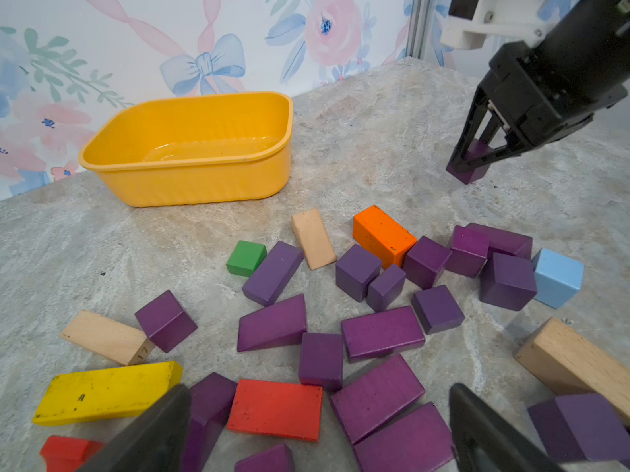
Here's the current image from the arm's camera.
How far to the side of the end effector does the orange block at pixel [384, 240] lie? right: 5.8 cm
sideways and vertical correction to aim the gripper at the yellow bar? left: 15.2 cm and down: 8.7 cm
sideways offset the yellow storage bin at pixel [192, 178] vs gripper left: 14.1 cm
Does the TCP fall short of the yellow storage bin after 12 cm along its heading? Reply YES or NO. YES
Follow the gripper's pointing line: does it get within 3 cm of the green cube at pixel [246, 258]? Reply YES or NO. NO
Which of the light blue cube at pixel [557, 279] and the red block at pixel [275, 409] is closer to the fingertips? the red block
Determine the vertical component, in the gripper camera image, of the yellow storage bin's offset from the gripper's pointing line. up: 1.3 cm
